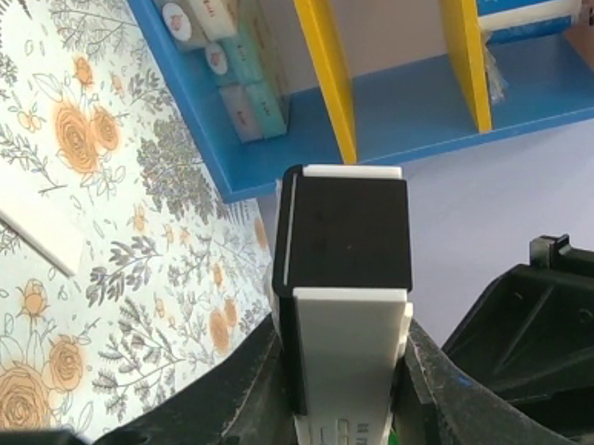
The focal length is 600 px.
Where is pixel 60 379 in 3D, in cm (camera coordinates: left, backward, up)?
(12.0, -31.4, -8.1)

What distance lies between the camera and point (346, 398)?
0.124 meters

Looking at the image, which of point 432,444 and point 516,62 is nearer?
point 432,444

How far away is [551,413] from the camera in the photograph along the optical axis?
22.0 cm

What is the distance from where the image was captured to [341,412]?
130 millimetres

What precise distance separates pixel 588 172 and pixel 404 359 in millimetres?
704

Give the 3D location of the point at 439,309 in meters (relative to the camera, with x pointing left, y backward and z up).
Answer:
(-0.195, -0.803, -0.118)

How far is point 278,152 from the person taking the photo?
66.0 cm

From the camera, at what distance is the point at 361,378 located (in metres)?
0.116

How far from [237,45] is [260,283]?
255 mm

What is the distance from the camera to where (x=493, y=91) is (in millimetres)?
543

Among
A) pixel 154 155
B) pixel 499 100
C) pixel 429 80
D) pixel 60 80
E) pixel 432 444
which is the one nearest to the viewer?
pixel 432 444

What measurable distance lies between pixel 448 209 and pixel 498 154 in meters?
0.091

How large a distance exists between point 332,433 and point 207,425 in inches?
2.71

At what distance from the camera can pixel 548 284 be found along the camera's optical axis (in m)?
0.224

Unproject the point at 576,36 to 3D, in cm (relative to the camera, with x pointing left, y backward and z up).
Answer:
(-28.9, -60.7, 19.3)

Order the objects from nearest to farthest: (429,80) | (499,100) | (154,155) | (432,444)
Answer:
(432,444) < (154,155) < (499,100) < (429,80)

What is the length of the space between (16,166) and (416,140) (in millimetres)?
381

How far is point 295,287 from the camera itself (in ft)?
0.315

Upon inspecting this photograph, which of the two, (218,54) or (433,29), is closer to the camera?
(218,54)

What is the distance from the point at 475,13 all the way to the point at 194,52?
26.5cm

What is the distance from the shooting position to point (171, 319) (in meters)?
0.451
